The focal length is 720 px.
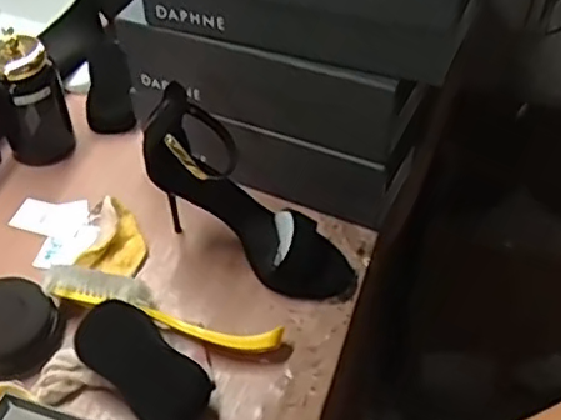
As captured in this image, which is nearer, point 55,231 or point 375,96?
point 375,96

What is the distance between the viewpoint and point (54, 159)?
0.842 m

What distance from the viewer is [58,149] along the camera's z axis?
838 millimetres

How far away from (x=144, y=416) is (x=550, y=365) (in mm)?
917

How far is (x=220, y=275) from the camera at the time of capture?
0.731 m

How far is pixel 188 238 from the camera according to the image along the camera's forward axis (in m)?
0.763

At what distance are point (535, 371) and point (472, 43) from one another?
1.933ft

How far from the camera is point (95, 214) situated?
780 millimetres

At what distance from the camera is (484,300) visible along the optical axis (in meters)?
1.260

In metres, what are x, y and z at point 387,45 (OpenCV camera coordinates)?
(0.088, -0.135, 0.602)

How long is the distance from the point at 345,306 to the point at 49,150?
39.3 centimetres

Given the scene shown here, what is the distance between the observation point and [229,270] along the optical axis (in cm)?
73.4

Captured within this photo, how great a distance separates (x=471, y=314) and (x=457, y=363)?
10.2 centimetres

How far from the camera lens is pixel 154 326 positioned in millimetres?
646

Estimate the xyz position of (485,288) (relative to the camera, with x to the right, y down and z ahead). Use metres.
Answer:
(0.345, 0.132, 1.249)

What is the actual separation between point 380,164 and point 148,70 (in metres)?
0.259

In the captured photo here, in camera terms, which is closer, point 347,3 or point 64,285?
point 347,3

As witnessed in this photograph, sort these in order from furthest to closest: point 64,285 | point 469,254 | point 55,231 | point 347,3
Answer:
1. point 469,254
2. point 55,231
3. point 64,285
4. point 347,3

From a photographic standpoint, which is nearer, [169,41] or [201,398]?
[201,398]

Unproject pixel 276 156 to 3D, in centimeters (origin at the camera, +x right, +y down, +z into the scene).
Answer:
(-0.4, -5.5, 74.9)

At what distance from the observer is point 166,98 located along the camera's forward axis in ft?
2.097

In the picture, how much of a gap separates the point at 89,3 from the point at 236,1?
1.291 ft

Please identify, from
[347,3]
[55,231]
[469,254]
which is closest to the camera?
[347,3]
